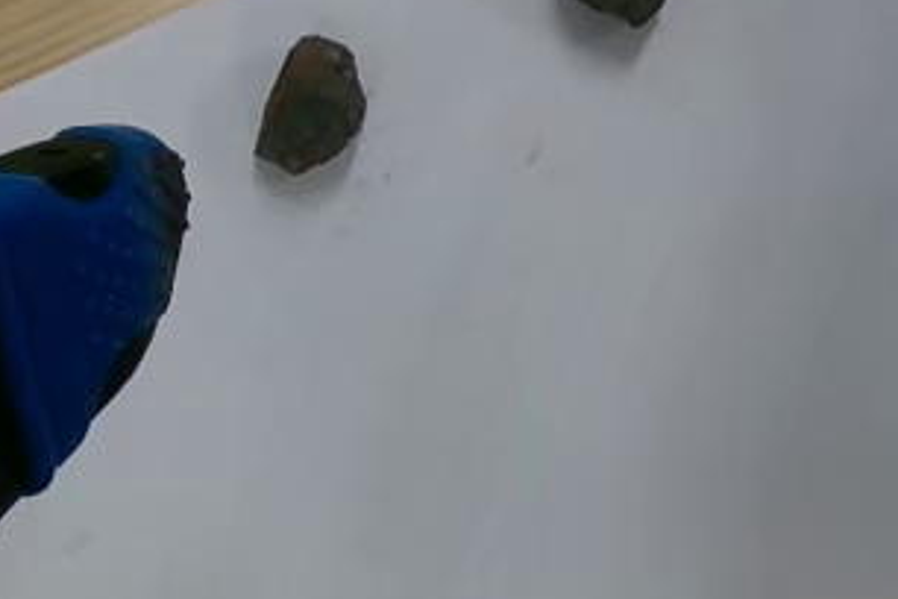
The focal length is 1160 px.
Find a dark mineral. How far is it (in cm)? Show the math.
Pixel: (315, 107)
Endpoints: (290, 172), (341, 44)
Size in pixels = √((341 - 290)² + (172 - 44)²) = 138 px
Physical size ≈ 2.8 cm
Depth = focal length × physical size / size in pixels = 1160 × 2.8 / 138 = 23.5 cm
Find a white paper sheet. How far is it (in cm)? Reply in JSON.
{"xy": [582, 456], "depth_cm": 24.4}
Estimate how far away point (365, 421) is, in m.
0.237
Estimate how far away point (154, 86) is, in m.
0.240
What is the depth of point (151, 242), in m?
0.108
